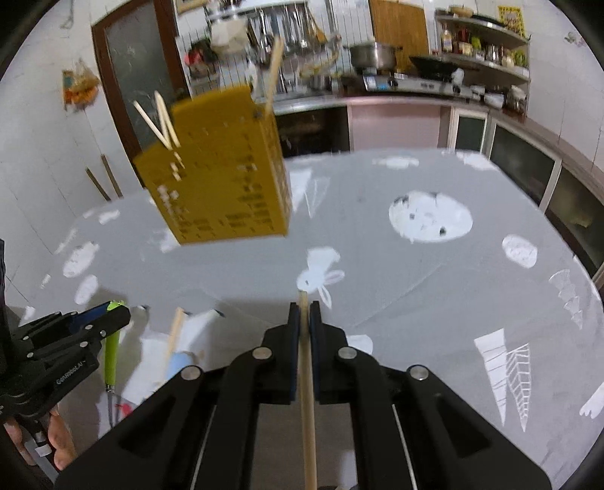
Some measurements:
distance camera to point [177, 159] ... 19.3 centimetres
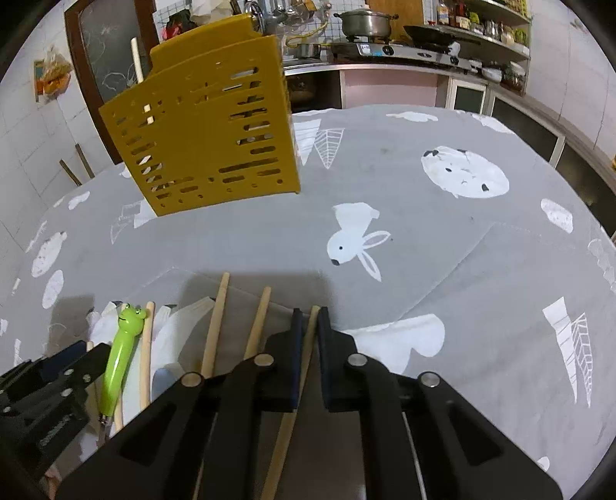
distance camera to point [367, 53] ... 69.8 centimetres
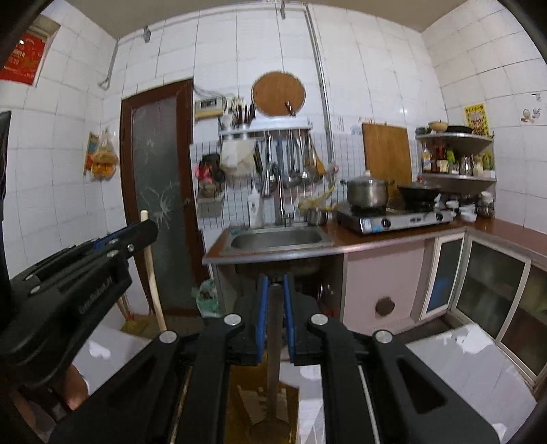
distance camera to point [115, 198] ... 131.2 centimetres
